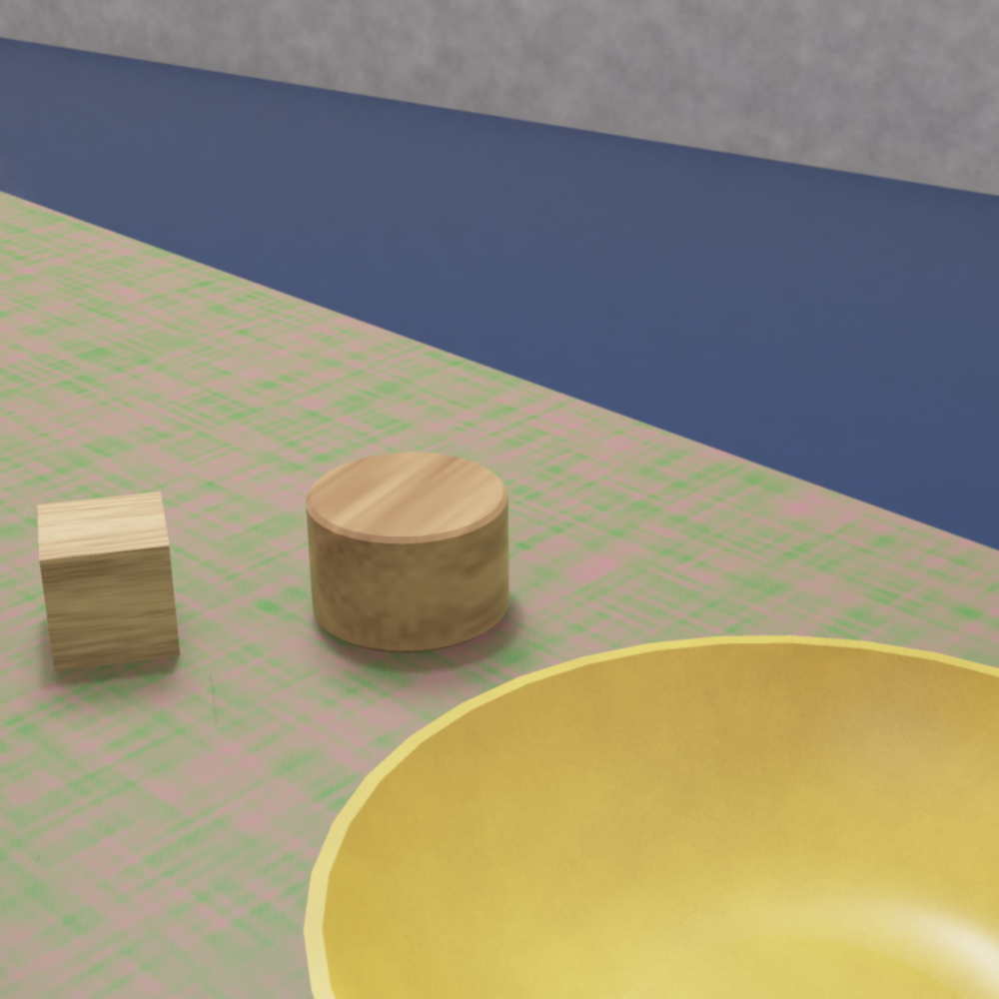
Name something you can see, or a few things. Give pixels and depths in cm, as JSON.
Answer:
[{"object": "cube", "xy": [107, 580], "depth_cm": 45.9}]

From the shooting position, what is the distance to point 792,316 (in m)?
3.088

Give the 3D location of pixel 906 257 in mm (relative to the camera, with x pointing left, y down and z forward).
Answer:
(-726, -432, 3347)

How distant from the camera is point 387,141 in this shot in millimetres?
4071

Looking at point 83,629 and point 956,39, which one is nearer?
point 83,629

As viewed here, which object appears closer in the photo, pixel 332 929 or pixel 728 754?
pixel 332 929

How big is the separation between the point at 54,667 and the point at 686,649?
0.551ft

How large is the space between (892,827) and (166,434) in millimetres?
297

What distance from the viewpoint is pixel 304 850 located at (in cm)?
40.0

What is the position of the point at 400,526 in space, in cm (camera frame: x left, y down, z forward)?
(2.4, 0.7, 46.3)

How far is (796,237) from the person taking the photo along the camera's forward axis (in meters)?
3.454

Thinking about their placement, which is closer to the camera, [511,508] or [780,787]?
[780,787]

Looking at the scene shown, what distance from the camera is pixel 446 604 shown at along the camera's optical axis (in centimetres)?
46.7

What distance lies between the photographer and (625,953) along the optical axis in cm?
36.2

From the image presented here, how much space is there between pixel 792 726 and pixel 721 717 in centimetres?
1.5

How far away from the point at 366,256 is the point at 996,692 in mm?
3062

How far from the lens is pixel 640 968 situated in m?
0.358

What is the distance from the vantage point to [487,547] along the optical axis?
46.9 cm
